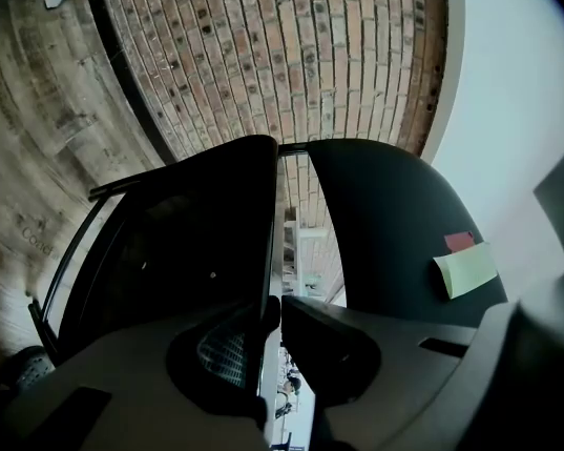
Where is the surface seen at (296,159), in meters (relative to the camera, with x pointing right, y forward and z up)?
(0.074, 0.734, 0.321)

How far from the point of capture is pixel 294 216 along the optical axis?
107.0 cm

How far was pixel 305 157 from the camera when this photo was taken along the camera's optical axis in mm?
724

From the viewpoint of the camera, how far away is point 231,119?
57.3 cm

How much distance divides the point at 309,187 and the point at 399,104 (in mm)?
600

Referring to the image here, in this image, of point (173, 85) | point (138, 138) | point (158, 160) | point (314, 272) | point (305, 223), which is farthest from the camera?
point (314, 272)

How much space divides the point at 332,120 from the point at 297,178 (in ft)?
1.101

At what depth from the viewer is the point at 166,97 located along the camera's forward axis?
456 millimetres

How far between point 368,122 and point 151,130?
101.0 cm

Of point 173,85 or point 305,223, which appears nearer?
point 173,85

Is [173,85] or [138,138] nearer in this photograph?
[173,85]

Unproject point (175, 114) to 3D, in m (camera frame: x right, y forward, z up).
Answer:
(-0.464, 0.523, 0.495)

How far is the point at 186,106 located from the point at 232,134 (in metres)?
0.240

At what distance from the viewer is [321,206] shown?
997mm

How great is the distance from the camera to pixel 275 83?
18.38 inches

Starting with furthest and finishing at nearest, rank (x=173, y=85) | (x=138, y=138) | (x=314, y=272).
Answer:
(x=314, y=272)
(x=138, y=138)
(x=173, y=85)

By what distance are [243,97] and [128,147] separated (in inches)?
21.85

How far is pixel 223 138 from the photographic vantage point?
63.9 centimetres

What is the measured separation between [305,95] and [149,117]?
0.706 meters

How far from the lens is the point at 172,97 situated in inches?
18.18

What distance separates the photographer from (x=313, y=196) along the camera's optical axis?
926 millimetres

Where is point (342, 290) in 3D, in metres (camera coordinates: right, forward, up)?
(0.933, 2.274, -0.994)

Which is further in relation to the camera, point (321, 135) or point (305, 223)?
point (305, 223)
